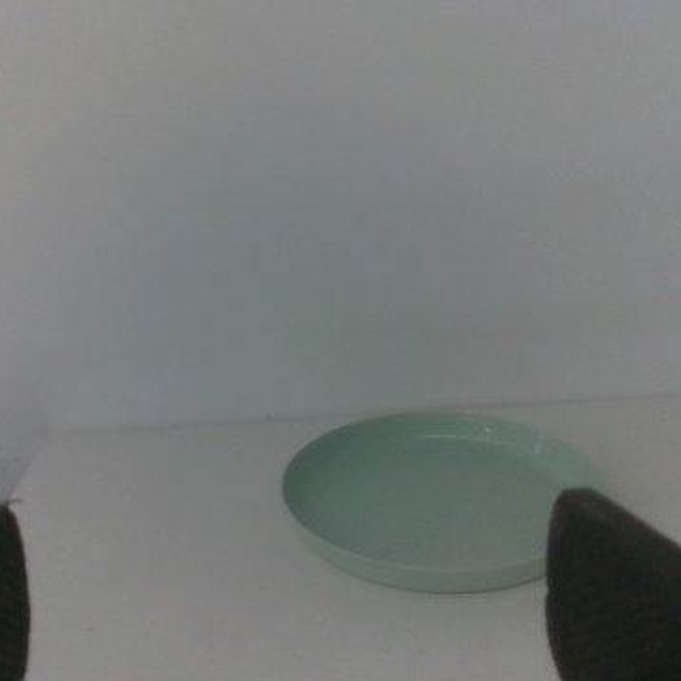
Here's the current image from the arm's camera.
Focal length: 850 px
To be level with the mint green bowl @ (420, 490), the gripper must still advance 35.4 centimeters.
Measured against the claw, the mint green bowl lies right.
